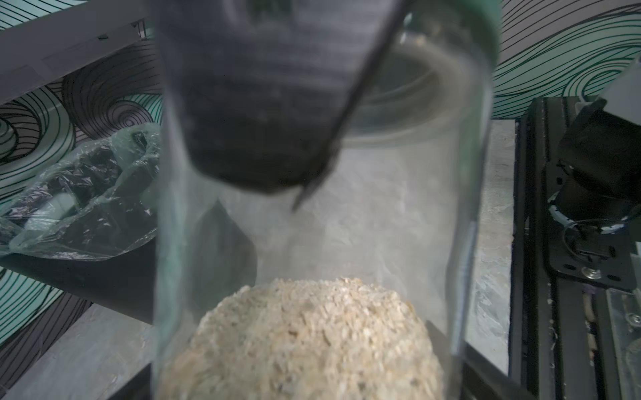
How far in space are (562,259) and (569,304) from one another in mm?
52

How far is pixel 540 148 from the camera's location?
401 mm

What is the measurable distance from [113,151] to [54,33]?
18.6 centimetres

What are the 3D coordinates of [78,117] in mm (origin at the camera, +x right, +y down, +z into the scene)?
(-476, -164, 450)

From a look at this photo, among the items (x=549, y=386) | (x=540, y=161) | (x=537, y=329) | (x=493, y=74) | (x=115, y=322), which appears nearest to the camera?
(x=549, y=386)

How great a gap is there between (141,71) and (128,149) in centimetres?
35.3

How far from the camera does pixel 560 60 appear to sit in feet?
1.436

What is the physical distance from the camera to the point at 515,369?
239 mm

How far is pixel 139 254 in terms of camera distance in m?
0.240

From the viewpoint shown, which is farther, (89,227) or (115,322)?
(115,322)

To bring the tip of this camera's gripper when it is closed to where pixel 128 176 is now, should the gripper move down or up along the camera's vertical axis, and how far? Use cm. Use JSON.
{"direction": "up", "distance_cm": 7.7}

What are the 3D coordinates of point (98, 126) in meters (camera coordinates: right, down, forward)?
(-0.462, -0.154, 0.476)

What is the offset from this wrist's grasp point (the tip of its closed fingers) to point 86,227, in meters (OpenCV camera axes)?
(-0.211, -0.030, 0.111)

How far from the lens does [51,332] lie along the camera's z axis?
0.464m

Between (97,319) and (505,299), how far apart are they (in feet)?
2.332

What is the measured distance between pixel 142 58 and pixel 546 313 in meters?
0.831

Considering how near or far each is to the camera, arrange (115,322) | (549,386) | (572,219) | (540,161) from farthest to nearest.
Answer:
(115,322) > (540,161) > (572,219) > (549,386)

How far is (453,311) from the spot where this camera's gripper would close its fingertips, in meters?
0.282

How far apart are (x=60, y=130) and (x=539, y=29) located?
931mm

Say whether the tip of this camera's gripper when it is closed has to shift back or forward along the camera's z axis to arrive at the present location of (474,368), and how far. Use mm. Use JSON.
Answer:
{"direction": "back", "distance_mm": 26}

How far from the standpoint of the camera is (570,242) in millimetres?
288

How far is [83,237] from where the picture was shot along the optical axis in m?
0.206

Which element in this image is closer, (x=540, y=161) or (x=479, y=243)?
(x=479, y=243)

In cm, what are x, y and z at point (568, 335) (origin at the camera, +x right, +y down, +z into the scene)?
(27.2, 13.2, 24.2)

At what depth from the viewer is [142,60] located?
1.687 feet

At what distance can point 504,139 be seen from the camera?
17.46 inches

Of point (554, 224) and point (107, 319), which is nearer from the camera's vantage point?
point (554, 224)
